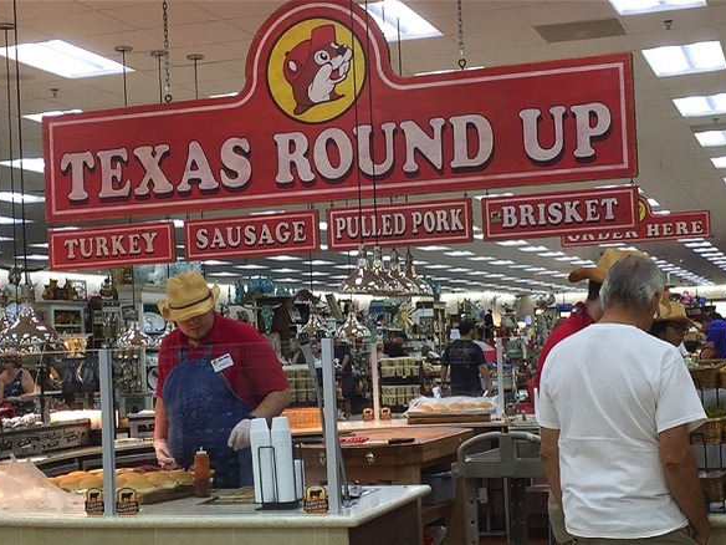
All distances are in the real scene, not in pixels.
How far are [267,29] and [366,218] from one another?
11.7 ft

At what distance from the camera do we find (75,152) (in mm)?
6838

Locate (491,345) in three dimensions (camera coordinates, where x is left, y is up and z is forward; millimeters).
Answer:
(-2008, -1135, 17495)

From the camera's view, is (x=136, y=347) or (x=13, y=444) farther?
(x=136, y=347)

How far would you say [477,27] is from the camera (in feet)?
30.5

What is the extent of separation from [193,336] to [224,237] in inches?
136

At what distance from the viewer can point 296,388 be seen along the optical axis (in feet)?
17.1

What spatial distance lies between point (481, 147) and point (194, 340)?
72.4 inches

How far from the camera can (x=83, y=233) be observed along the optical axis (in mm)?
9051

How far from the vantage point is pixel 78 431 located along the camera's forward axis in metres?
7.54

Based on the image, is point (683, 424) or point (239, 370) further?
point (239, 370)

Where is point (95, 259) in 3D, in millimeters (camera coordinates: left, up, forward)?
(2161, 105, 8998)

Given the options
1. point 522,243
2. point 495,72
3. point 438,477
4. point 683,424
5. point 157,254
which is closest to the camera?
point 683,424

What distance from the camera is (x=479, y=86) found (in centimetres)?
602

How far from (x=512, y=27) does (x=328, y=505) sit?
19.4ft

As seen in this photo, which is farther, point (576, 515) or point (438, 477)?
point (438, 477)

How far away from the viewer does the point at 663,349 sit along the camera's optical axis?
3.46m

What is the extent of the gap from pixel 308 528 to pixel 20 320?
2.49m

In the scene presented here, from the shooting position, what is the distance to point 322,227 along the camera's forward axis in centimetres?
2023

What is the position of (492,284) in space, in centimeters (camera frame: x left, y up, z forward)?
(-493, -45, 4253)

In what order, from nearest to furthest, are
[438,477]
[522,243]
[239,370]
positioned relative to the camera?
[239,370] < [438,477] < [522,243]

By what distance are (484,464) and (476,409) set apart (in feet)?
14.8

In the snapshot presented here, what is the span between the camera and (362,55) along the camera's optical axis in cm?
613
